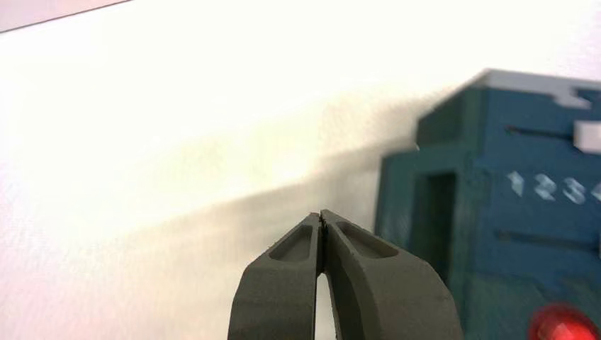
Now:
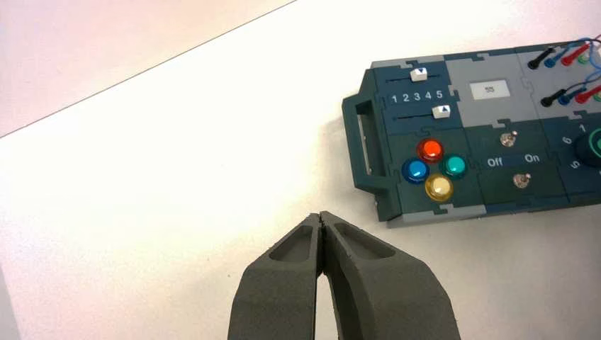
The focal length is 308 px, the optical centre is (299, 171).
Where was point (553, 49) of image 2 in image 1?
out of view
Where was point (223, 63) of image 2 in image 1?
[372, 13]
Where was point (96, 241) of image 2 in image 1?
[88, 302]
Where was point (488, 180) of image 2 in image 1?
out of view
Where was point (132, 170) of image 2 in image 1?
[170, 186]
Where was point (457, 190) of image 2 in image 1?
out of view
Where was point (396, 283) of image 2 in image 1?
on the gripper
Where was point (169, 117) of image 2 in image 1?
[252, 98]
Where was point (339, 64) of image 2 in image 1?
[600, 72]
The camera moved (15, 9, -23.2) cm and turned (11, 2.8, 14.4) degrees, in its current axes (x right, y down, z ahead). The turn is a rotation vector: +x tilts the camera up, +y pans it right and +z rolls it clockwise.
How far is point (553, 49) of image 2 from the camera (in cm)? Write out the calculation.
Same point in image 1: out of view, so can't triangulate
Estimated depth ~ 41.0 cm
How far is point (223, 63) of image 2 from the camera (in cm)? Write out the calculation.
Same point in image 1: (372, 13)
Lens distortion: small
With the camera's turn undone = (372, 13) rotated by (-11, -2.8, -14.4) degrees = (320, 72)
Parallax in x = 320 - 223 = 97 px
Pixels from centre = 320 - 299 = 21 px
Depth = (focal length * move right - pixels from centre * move ahead) / parallax = (308 * 15 - 21 * (-23.2)) / 97 = (4620 - (-487.2)) / 97 = 5107.2 / 97 = 52.7 cm
